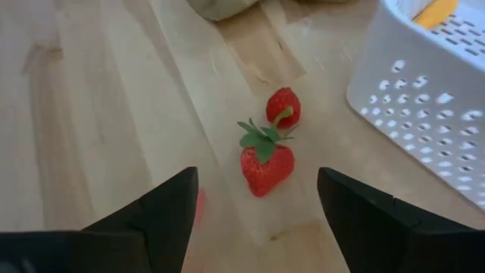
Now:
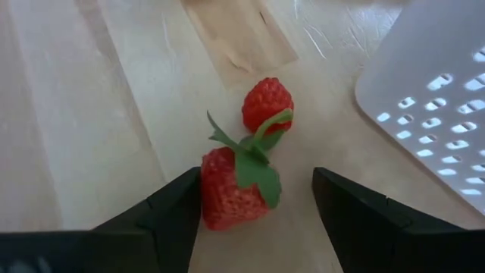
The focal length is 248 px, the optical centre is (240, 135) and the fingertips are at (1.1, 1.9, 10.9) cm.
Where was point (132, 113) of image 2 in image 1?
[193, 115]
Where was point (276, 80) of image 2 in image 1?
[289, 88]
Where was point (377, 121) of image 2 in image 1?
[361, 114]
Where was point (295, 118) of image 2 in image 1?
[303, 114]
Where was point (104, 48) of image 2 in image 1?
[172, 72]
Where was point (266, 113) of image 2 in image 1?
[281, 110]
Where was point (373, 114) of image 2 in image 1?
[358, 109]
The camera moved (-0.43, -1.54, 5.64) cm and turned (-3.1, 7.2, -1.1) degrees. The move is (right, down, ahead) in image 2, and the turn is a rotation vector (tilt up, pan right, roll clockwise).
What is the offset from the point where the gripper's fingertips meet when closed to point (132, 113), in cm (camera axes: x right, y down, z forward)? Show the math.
In image 1: (193, 115)
Lens distortion: small
With the camera's turn undone = (193, 115) rotated by (3.1, -7.2, 1.1) degrees = (160, 99)
Parallax in x = 160 - 132 = 28 px
Pixels from centre = 160 - 240 = -80 px
Depth = (focal length · move right - pixels from centre · move ahead) / parallax = (248 · (-0.43) - (-80) · 5.64) / 28 = (-106.64 - (-451.2)) / 28 = 344.56 / 28 = 12.3 cm
Right of the camera = (x - centre x) · depth / focal length = (132 - 240) · 12.3 / 248 = -5.4 cm
Down from the camera = (y - centre y) · depth / focal length = (113 - 135) · 12.3 / 248 = -1.1 cm
From the fingertips = (right, down, depth) - fingertips = (-5.4, -1.1, 12.3) - (1.1, 1.9, 10.9) = (-6.5, -3.0, 1.4) cm
Is that point where the fingertips would close? no
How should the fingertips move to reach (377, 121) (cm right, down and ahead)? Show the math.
In image 1: (361, 114)
Lens distortion: small
With the camera's turn undone = (361, 114) rotated by (3.1, -7.2, 1.1) degrees = (325, 104)
Parallax in x = 325 - 377 = -52 px
Pixels from centre = 325 - 240 = 85 px
Depth = (focal length · move right - pixels from centre · move ahead) / parallax = (248 · (-0.43) - 85 · 5.64) / (-52) = (-106.64 - 479.4) / (-52) = -586.04 / (-52) = 11.3 cm
Right of the camera = (x - centre x) · depth / focal length = (377 - 240) · 11.3 / 248 = 6.2 cm
Down from the camera = (y - centre y) · depth / focal length = (121 - 135) · 11.3 / 248 = -0.6 cm
From the fingertips = (right, down, depth) - fingertips = (6.2, -0.6, 11.3) - (1.1, 1.9, 10.9) = (5.1, -2.5, 0.4) cm
Is that point where the fingertips would close? no
